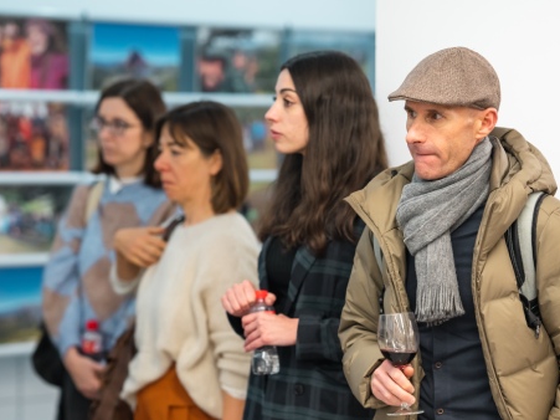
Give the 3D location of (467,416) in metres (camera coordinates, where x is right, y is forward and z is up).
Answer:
(0.39, 2.17, -0.43)

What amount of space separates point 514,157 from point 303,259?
0.76 meters

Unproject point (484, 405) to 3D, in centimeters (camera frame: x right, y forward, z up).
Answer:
(42, 216, -40)

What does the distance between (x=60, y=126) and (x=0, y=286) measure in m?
0.91

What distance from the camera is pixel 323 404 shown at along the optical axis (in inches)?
108

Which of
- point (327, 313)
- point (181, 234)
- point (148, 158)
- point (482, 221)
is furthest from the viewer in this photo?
point (148, 158)

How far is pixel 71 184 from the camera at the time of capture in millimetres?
5660

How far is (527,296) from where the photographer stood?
2118 mm

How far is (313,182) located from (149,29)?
9.85ft

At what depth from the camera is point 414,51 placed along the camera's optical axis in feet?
9.84

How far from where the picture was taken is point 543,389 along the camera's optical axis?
6.90 feet

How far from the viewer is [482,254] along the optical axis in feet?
6.88

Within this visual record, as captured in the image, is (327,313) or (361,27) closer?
(327,313)

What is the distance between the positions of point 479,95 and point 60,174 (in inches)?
150

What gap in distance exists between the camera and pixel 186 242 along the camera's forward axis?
3.48 m

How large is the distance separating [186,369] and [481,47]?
138cm

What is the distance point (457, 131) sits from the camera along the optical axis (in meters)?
2.16

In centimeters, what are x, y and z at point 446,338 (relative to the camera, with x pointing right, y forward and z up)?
(35, 221, -27)

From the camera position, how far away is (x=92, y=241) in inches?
163

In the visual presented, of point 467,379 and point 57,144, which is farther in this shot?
point 57,144

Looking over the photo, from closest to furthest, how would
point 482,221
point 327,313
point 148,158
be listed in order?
1. point 482,221
2. point 327,313
3. point 148,158

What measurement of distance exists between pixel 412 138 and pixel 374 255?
33 cm
